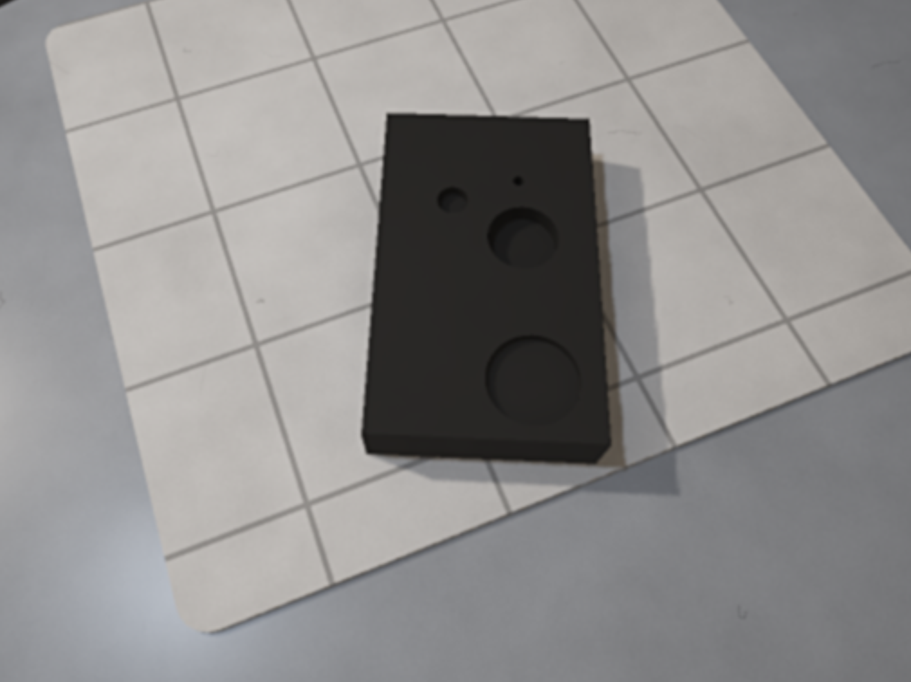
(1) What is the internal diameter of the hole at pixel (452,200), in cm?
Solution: ~1.1 centimetres
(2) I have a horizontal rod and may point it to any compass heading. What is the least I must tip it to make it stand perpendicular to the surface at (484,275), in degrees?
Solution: ~90 deg
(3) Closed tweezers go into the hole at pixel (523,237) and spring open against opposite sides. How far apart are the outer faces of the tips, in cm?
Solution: ~2.4 centimetres
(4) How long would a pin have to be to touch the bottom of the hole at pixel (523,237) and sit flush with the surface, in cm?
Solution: ~0.8 centimetres
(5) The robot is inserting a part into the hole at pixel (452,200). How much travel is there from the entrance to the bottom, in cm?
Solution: ~0.4 centimetres
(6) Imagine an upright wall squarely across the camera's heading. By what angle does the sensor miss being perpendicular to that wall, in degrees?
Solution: ~23 deg
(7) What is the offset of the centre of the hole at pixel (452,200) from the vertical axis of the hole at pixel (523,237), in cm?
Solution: ~2.8 centimetres
